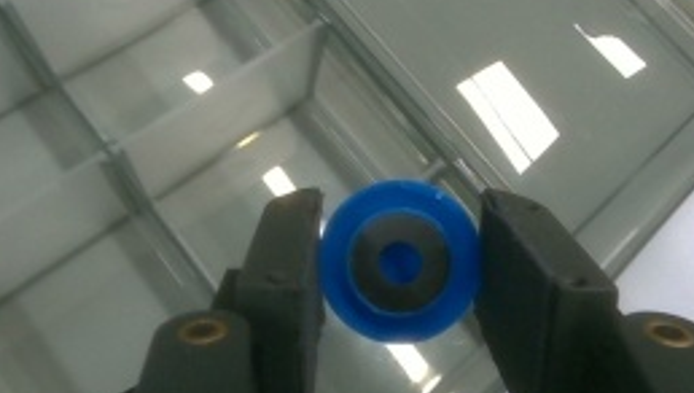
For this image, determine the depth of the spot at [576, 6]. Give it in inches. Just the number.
9
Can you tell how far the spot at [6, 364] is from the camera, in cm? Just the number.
15
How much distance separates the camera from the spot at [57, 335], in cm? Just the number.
16
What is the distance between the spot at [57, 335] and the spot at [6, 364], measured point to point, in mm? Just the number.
14
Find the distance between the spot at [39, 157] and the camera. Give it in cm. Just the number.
17
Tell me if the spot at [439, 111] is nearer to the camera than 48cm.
Yes.
